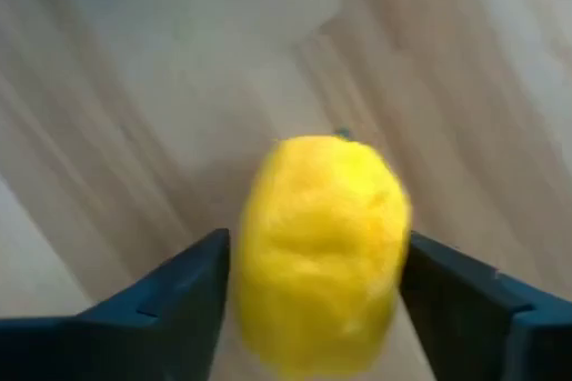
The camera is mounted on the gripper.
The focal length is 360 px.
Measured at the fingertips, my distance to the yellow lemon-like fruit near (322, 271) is 2.7 cm.
